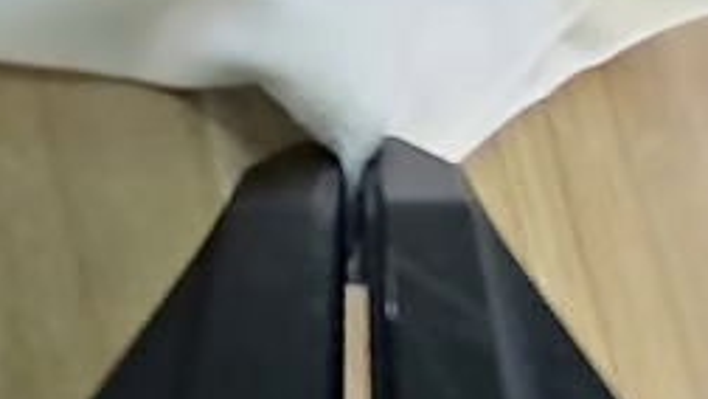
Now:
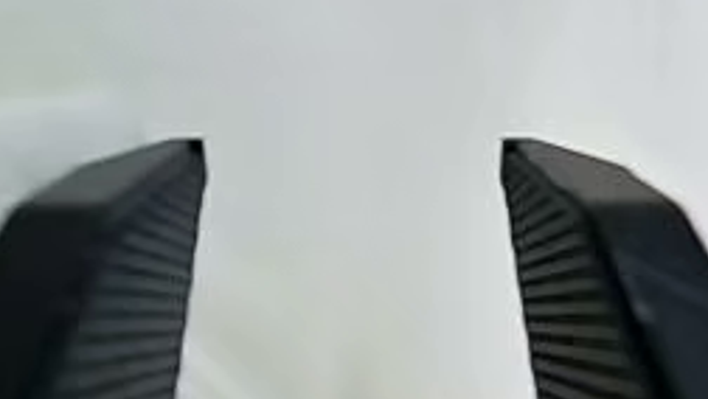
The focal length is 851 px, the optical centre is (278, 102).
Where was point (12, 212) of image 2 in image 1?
on the gripper
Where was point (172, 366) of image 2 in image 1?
on the gripper
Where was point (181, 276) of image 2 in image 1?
on the gripper
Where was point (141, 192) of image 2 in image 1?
on the gripper
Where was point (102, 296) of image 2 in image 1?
on the gripper
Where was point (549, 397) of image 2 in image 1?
on the gripper
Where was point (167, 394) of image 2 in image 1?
on the gripper
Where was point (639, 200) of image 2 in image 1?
on the gripper
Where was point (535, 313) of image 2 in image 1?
on the gripper
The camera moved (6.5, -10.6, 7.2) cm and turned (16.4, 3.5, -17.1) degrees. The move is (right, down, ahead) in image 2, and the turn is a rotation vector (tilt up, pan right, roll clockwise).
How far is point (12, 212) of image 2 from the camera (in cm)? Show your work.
Same point in image 1: it moves with the camera, so can't triangulate
Depth ≈ 7.6 cm
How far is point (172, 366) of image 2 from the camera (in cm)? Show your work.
Same point in image 1: it moves with the camera, so can't triangulate
Depth ≈ 8.0 cm
